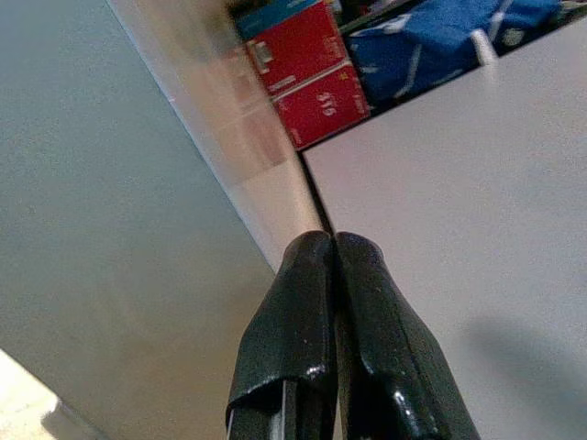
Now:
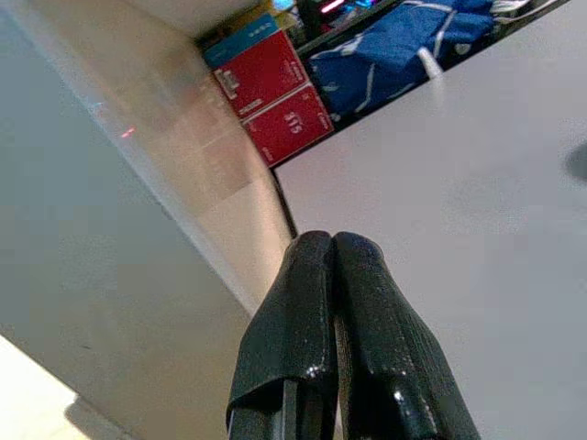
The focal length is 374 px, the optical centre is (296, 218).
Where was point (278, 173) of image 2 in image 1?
[307, 157]
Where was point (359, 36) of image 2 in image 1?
[405, 14]
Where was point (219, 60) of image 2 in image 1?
[253, 31]
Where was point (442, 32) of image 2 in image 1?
[502, 13]
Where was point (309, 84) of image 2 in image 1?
[348, 63]
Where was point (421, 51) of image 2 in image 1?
[475, 33]
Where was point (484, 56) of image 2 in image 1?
[547, 42]
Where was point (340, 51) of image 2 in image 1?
[385, 29]
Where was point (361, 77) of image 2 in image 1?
[405, 59]
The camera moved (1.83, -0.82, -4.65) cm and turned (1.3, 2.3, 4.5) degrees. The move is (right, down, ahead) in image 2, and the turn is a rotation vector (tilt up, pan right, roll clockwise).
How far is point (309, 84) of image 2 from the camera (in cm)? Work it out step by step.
Match in image 1: (348, 63)
Lens distortion: small
Without the rotation = (348, 63) rotated by (-1.3, -2.3, -4.5) degrees = (321, 70)
Shift in y = 70 - 84 = -14 px
Pixels from centre = 70 - 218 = -148 px
Depth = (focal length * move down - pixels from centre * move ahead) / shift = (374 * (-0.82) - (-148) * (-4.65)) / (-14) = (-306.68 - 688.2) / (-14) = -994.88 / (-14) = 71.1 cm
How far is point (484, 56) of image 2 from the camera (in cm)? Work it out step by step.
Match in image 1: (547, 42)
Lens distortion: small
Without the rotation = (547, 42) rotated by (-1.3, -2.3, -4.5) degrees = (510, 39)
Shift in x = 510 - 484 = 26 px
Pixels from centre = 510 - 296 = 214 px
Depth = (focal length * move right - pixels from centre * move ahead) / shift = (374 * 1.83 - 214 * (-4.65)) / 26 = (684.42 - (-995.1)) / 26 = 1679.52 / 26 = 64.6 cm
